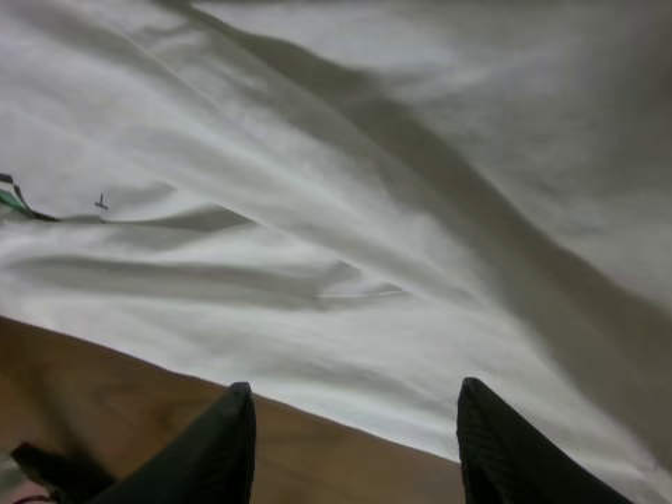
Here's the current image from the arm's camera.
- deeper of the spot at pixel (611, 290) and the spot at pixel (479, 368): The spot at pixel (479, 368)
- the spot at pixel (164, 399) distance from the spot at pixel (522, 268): 308 mm
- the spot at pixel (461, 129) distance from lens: 144 mm
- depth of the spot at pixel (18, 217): 326 mm
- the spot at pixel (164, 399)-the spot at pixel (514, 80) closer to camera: The spot at pixel (514, 80)
